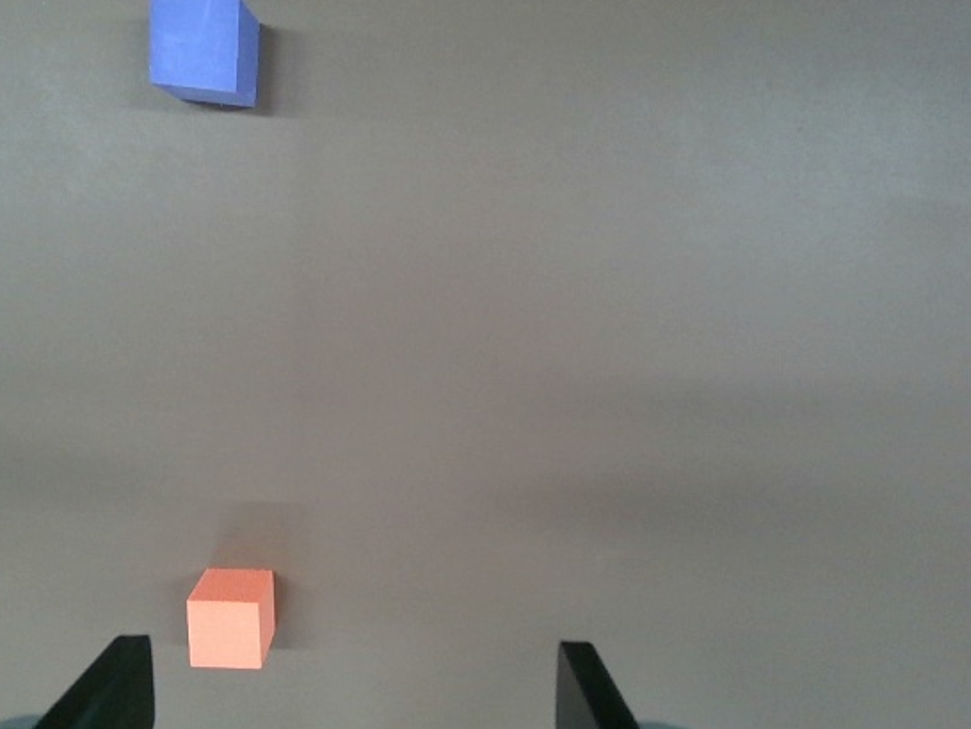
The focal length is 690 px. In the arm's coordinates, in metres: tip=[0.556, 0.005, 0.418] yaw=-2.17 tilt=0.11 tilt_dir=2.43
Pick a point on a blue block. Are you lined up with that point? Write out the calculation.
Blue block: pixel (201, 31)
Where the gripper would land: (394, 362)
Gap right in the image ≈ -0.125 m
Gap up in the image ≈ 0.239 m
Image right, in the arm's axes = (cos(yaw), sin(yaw)) = (cos(-2.17), sin(-2.17)) = (-0.564, -0.826)
Image up, in the arm's axes = (-sin(yaw), cos(yaw)) = (0.826, -0.564)
Move = gap right × image right + gap up × image up = -0.125 × (-0.564, -0.826) + 0.239 × (0.826, -0.564) = (0.268, -0.032) m
Goal = tip + move = (0.556, 0.005) + (0.268, -0.032) = (0.824, -0.027) m
Distance to move = √(0.268² + (-0.032)²) = 0.270 m
Lined up (within 0.02 m)? 0.270 ≥ 0.02, so no
